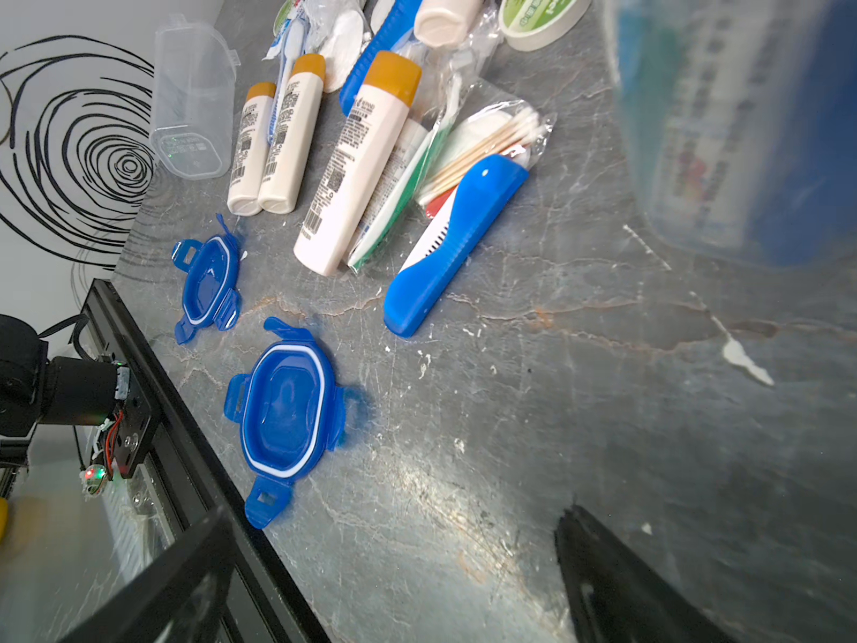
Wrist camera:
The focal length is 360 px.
**Relative to my gripper, is the blue four-tab lid located at (284, 403) on the left or the right?**
left

**The tan cap located at (395, 74): how far in front of the fingers, along the direction the hand points (millimetres)?**
161

**72 mm forward along the gripper axis — would that still leave it short of the blue four-tab lid located at (284, 403)?**
Yes

**how much left or right till im lined up with the tan cap located at (395, 74)
Use millimetres. Use signs: + is right.**
-3

